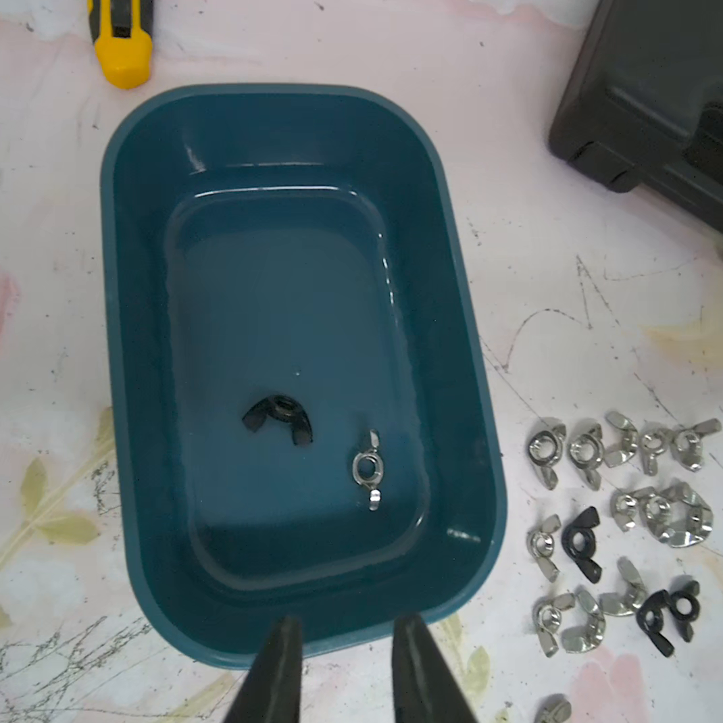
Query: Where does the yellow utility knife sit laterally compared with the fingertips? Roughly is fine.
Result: 0.14 metres to the left
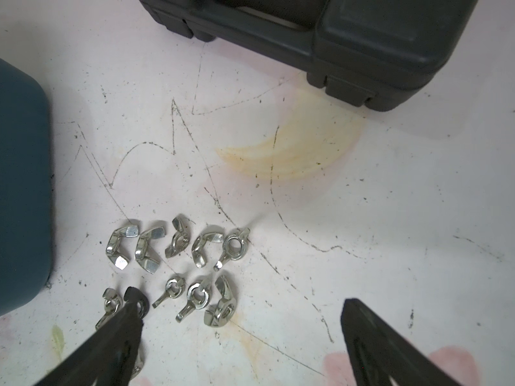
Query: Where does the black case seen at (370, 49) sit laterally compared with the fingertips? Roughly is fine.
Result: 0.07 metres to the right
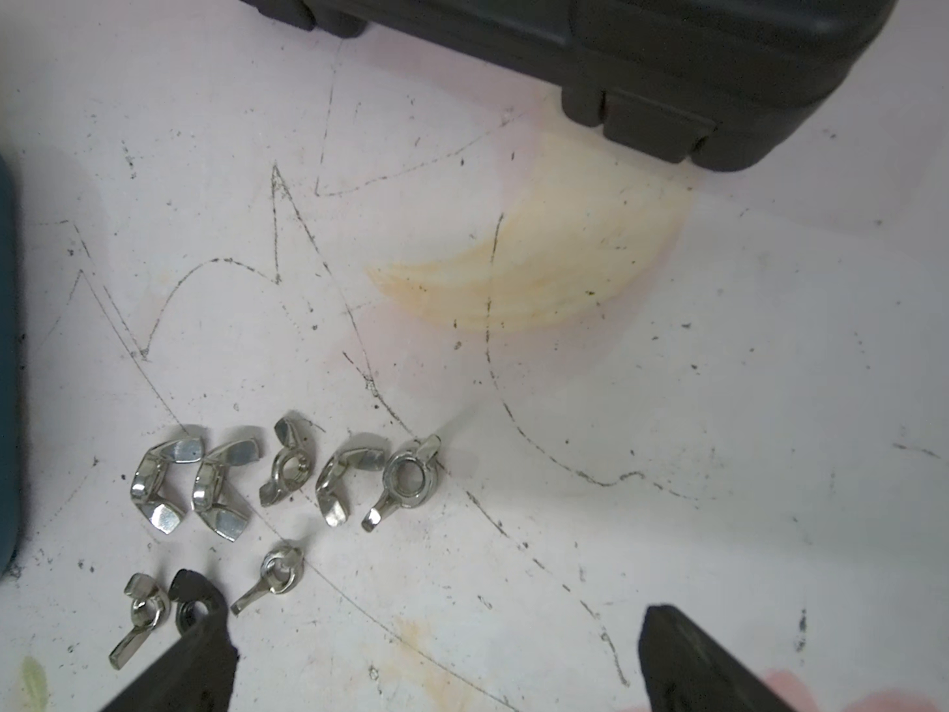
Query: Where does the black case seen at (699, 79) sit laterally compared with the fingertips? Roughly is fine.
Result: 0.07 metres to the right
